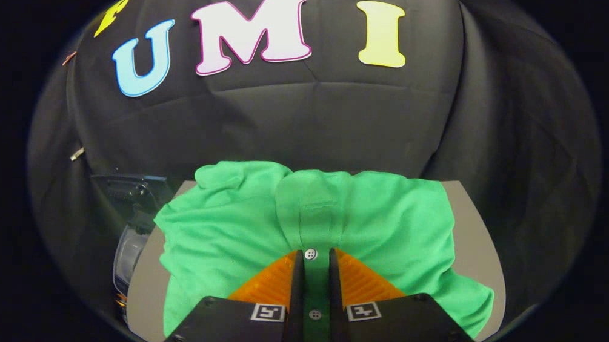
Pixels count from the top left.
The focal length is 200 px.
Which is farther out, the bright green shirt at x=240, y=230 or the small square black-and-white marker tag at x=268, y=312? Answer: bright green shirt
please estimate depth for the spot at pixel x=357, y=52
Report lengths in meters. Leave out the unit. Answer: 0.481
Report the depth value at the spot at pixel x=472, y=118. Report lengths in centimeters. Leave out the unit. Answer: 47.2
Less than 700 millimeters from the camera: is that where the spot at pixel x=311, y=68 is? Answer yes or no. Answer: Yes
